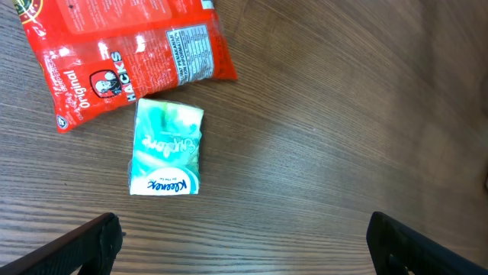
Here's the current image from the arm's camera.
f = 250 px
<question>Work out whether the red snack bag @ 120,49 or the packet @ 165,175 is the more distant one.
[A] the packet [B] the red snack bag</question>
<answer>A</answer>
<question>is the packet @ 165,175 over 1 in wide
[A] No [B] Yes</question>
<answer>B</answer>
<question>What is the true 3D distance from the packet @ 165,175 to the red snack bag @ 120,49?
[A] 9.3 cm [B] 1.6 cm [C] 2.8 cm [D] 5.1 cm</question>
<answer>A</answer>
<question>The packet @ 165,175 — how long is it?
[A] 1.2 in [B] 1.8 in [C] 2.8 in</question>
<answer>C</answer>
